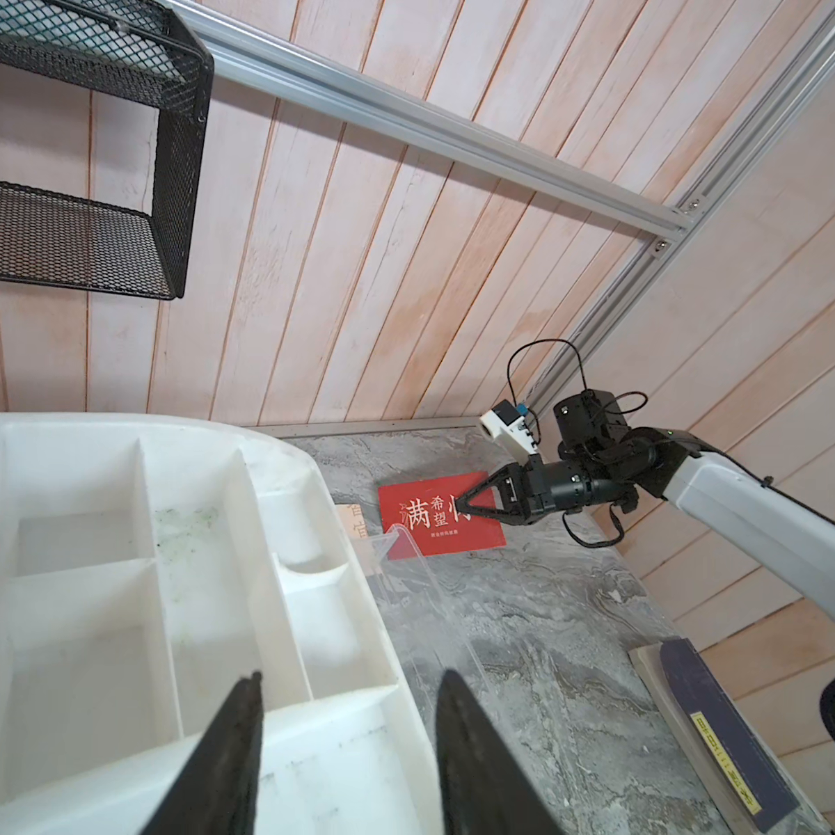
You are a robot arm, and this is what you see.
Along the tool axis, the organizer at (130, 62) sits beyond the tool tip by 8 in.
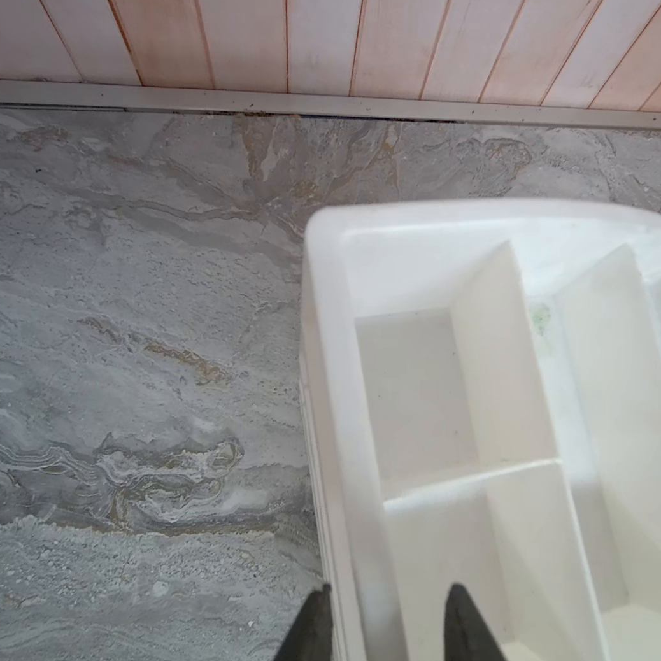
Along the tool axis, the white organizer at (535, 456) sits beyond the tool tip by 2 in.
